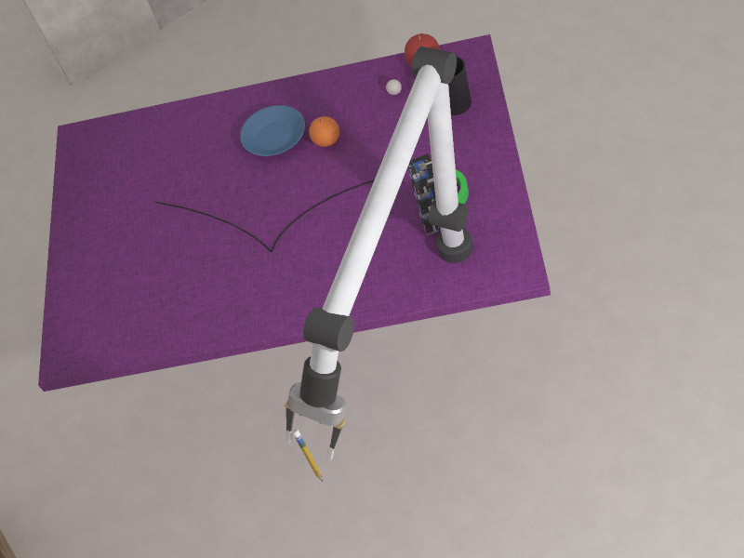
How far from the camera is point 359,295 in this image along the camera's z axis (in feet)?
7.32

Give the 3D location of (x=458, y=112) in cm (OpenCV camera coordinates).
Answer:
(18.0, -34.8, 243.8)

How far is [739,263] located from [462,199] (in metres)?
1.04

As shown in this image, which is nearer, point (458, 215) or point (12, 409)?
point (458, 215)

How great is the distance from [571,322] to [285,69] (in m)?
1.32

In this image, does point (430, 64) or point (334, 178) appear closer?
point (430, 64)

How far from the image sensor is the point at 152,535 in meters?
2.86

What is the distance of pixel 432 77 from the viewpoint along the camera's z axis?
6.165ft

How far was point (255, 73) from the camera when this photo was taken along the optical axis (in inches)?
146.37

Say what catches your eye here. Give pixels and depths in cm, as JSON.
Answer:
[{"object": "box", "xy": [423, 189], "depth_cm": 216.8}]

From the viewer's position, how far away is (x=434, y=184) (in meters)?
2.10

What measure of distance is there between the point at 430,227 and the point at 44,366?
2.626ft

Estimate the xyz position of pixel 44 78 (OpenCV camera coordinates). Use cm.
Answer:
(-109.6, -67.0, 389.2)

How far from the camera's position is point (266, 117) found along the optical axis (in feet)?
8.29

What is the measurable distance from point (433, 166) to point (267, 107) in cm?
60.4

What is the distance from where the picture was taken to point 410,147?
5.993 feet

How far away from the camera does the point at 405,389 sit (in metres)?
2.96

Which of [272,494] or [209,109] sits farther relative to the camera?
[272,494]
